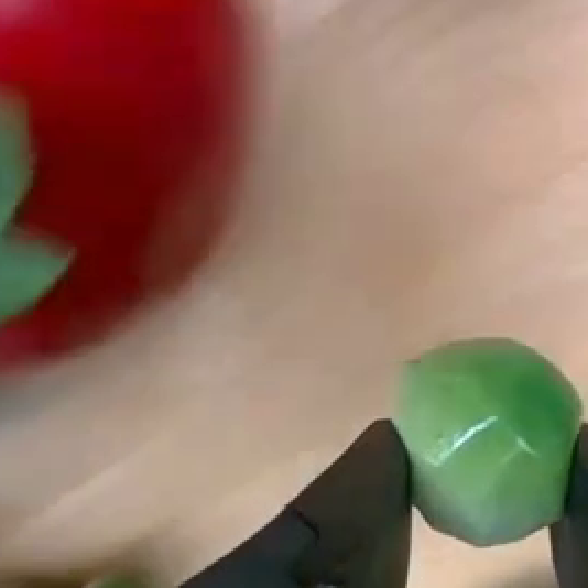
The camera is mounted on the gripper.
the small green vegetable grip opening (millimeters) = 25
the small green vegetable distance to camera (millimeters) = 92
